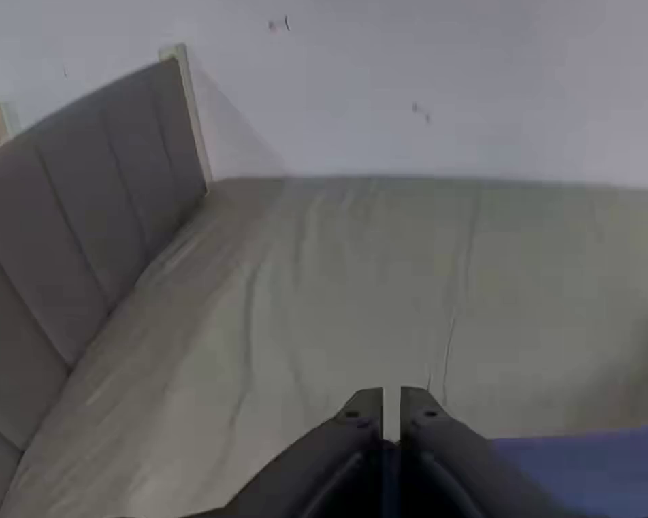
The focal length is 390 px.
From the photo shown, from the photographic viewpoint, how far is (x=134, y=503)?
0.391m

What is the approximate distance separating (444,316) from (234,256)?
41.7 centimetres

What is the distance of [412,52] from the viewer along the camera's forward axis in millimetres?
767

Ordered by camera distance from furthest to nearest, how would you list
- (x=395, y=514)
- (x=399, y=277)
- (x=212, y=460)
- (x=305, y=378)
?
(x=399, y=277) > (x=305, y=378) > (x=212, y=460) > (x=395, y=514)

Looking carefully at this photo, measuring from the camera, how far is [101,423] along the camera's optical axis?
48.4cm

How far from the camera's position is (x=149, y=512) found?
15.00 inches

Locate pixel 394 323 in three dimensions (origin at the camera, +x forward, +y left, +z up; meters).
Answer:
(0.578, -0.105, -0.099)

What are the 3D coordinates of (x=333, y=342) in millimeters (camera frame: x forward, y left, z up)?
(564, -12, -123)

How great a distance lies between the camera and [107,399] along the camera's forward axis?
1.694ft

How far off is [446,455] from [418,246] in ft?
2.186

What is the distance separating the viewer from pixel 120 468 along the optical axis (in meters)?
0.428

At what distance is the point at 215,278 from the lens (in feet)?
2.347

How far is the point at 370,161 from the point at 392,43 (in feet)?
0.998

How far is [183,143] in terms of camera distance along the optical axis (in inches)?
34.94

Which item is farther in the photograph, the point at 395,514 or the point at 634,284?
the point at 634,284

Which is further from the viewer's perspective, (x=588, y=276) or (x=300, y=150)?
(x=300, y=150)

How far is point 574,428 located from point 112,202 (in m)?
0.822

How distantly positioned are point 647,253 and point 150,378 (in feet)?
3.116

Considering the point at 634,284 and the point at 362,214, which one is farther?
the point at 362,214

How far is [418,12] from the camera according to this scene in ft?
2.319

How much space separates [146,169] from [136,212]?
94 millimetres

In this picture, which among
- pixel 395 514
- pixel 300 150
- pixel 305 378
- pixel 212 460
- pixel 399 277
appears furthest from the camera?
pixel 300 150

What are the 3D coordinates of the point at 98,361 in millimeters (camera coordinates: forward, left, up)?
(577, 383, -174)
